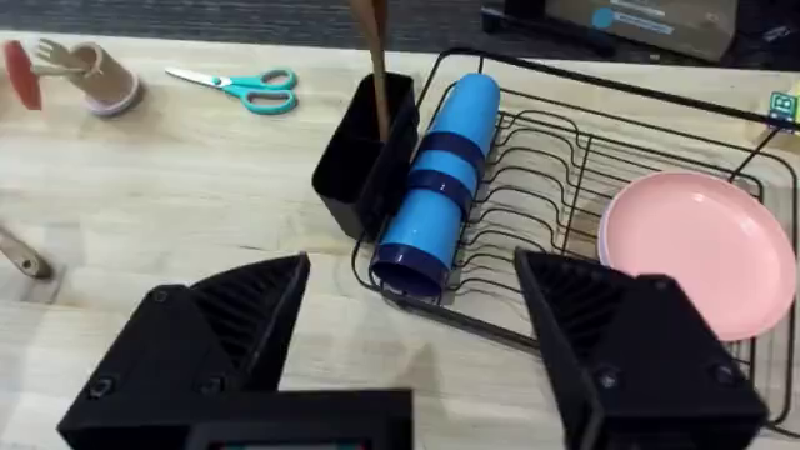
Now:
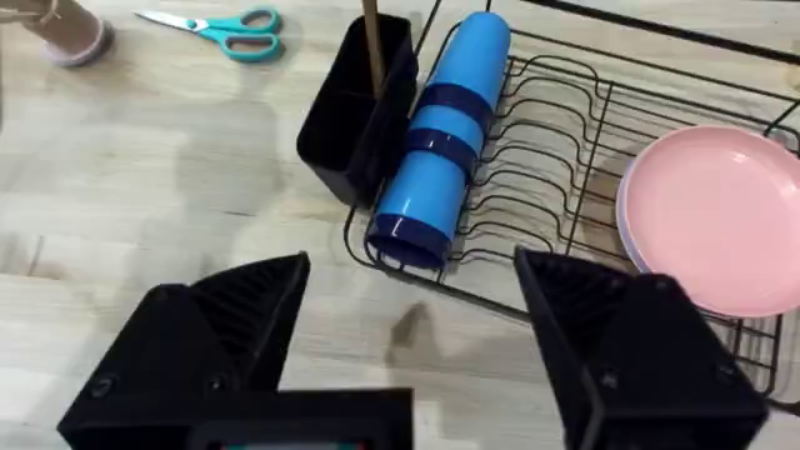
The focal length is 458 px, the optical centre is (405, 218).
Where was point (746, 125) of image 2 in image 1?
[712, 173]
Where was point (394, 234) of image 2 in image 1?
[398, 260]
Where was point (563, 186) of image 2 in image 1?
[550, 225]
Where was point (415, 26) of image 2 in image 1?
[417, 83]
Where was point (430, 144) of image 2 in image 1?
[430, 183]
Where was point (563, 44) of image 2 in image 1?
[547, 101]
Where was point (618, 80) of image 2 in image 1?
[596, 133]
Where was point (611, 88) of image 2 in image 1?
[591, 139]
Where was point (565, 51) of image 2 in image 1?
[549, 107]
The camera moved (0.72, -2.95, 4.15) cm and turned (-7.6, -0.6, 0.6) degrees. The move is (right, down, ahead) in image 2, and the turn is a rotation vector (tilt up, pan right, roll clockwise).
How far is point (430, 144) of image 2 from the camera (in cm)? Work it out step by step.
In image 1: (430, 183)
Lens distortion: small
Corrected for the turn = (430, 183) rotated by (7.6, 0.6, -0.6) degrees = (435, 121)
Parallax in y = 121 − 144 = -23 px
Pixels from centre = 121 − 218 = -97 px
Depth = (focal length × move down − pixels from centre × move ahead) ÷ parallax = (458 × (-2.95) − (-97) × 4.15) ÷ (-23) = (-1351.1 − (-402.55)) ÷ (-23) = -948.55 ÷ (-23) = 41.2 cm
